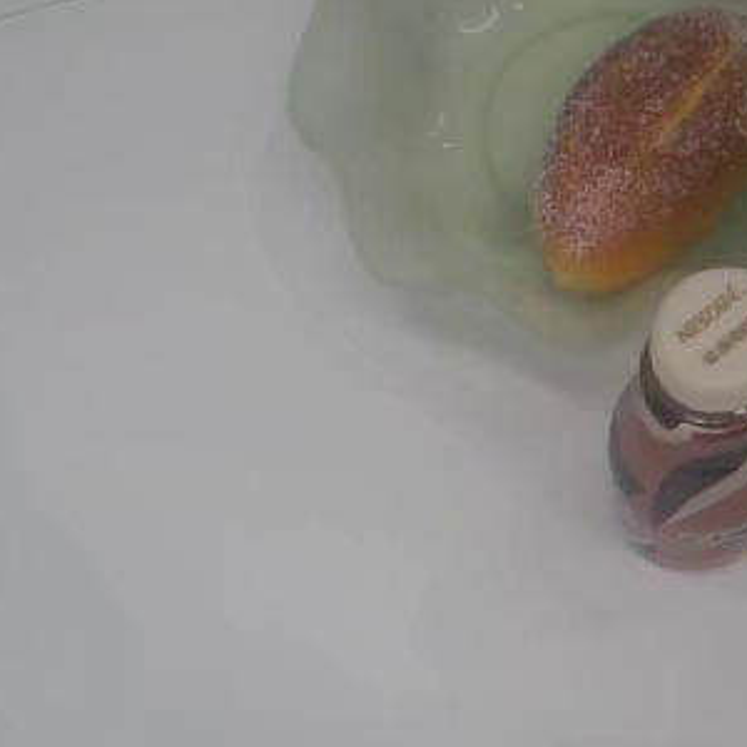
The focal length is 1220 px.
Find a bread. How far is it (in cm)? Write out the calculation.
Location: (678, 110)
Opposite edges: (575, 86), (730, 199)
Apparent size = sqrt((730 - 575)^2 + (199 - 86)^2) = 192 px
Real size ≈ 6.6 cm
Depth = focal length * real size / apparent size = 1220 * 6.6 / 192 = 41.9 cm
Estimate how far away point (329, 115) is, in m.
0.450
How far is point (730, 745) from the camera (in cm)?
42.3
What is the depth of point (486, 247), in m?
0.470
